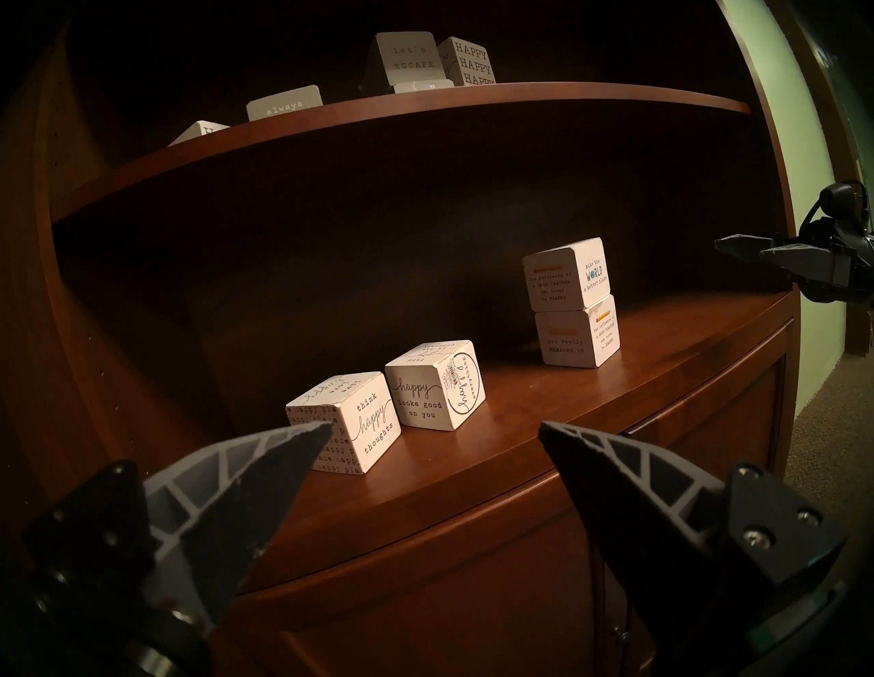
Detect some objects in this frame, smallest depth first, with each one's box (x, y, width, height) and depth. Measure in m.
- white cube with text: [169, 120, 59, 26]; 0.269 m
- white cube with text: [246, 85, 77, 36]; 0.301 m
- white cube with text: [286, 372, 114, 102]; 0.316 m
- white cube with text: [386, 340, 99, 91]; 0.338 m
- wooden bookshelf: [0, 0, 800, 677]; 0.343 m
- white cube with text: [360, 31, 86, 65]; 0.347 m
- white cube with text: [522, 237, 88, 75]; 0.376 m
- white cube with text: [438, 37, 58, 49]; 0.386 m
- white cube with text: [535, 295, 85, 73]; 0.390 m

